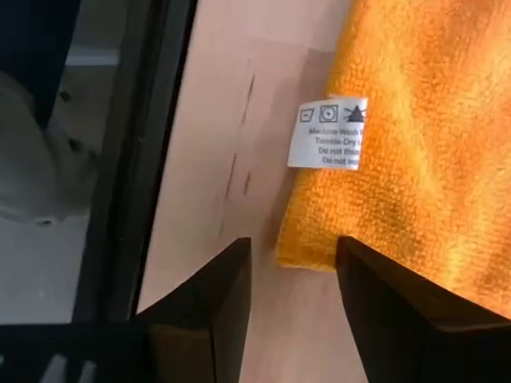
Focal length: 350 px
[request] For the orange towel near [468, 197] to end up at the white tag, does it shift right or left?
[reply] left
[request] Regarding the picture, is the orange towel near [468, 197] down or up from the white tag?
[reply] down
